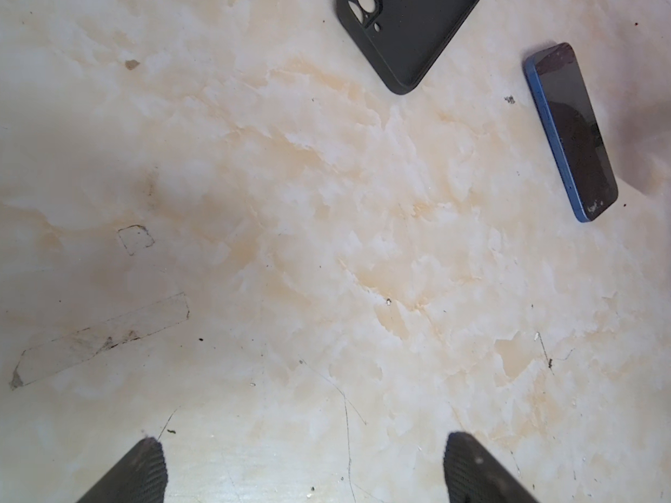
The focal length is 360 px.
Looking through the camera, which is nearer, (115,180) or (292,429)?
(115,180)

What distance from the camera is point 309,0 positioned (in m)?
0.22

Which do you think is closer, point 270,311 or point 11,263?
point 11,263

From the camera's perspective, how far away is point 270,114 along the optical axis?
19.7cm

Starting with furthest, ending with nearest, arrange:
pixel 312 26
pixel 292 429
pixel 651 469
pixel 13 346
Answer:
pixel 651 469 > pixel 312 26 > pixel 292 429 > pixel 13 346

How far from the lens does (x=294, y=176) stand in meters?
0.20

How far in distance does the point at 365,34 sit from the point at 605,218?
0.29m

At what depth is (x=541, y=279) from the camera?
0.30 m

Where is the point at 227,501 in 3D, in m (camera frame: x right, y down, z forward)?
(-0.050, 0.107, 0.160)

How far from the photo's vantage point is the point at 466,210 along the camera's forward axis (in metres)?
0.27

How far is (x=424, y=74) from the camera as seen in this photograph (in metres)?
0.25

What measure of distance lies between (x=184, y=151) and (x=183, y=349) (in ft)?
0.29

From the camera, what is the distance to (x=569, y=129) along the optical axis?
0.34m

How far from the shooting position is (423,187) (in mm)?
250

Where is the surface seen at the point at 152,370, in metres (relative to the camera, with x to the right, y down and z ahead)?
(-0.080, 0.049, 0.151)

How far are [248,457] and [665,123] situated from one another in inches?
22.91

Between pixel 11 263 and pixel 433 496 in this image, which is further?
pixel 433 496

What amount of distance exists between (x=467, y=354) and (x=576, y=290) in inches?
5.60

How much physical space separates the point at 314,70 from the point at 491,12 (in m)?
0.20

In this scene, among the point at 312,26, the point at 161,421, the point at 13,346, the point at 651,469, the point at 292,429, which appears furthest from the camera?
the point at 651,469

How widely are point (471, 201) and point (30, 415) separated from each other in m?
0.28

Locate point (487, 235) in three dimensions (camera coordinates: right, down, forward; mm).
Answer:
(110, -11, 277)

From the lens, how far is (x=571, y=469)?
291mm
